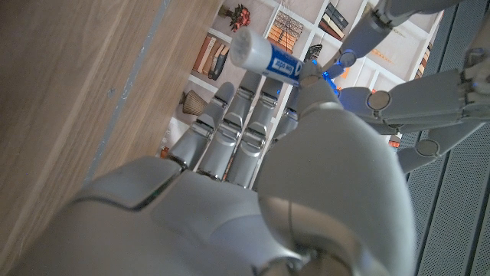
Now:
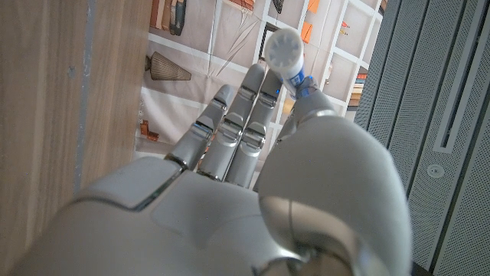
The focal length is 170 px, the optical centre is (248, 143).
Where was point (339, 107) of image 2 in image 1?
hidden
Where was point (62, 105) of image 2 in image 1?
[92, 119]
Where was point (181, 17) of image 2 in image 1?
[221, 66]
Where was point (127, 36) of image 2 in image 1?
[170, 73]
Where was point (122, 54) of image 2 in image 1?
[162, 86]
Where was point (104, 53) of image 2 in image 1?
[145, 83]
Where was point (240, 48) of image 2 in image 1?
hidden
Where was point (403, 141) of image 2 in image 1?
[448, 228]
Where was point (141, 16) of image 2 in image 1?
[186, 60]
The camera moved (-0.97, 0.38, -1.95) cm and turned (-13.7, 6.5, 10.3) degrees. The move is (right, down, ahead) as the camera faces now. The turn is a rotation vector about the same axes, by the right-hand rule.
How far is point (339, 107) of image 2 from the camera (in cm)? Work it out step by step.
Same point in image 1: hidden, so can't triangulate
Depth ≈ 74.5 cm
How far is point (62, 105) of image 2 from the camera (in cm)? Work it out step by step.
Same point in image 1: (92, 119)
Lens distortion: small
With the camera's turn undone = (92, 119) rotated by (13.7, -6.5, -10.3) degrees = (37, 106)
Shift in x = 37 - 62 = -25 px
Pixels from centre = 37 - 248 = -211 px
Depth = (focal length · move right - pixels from centre · move ahead) / shift = (170 · (-0.97) - (-211) · (-1.95)) / (-25) = (-164.9 - 411.45) / (-25) = -576.35 / (-25) = 23.1 cm
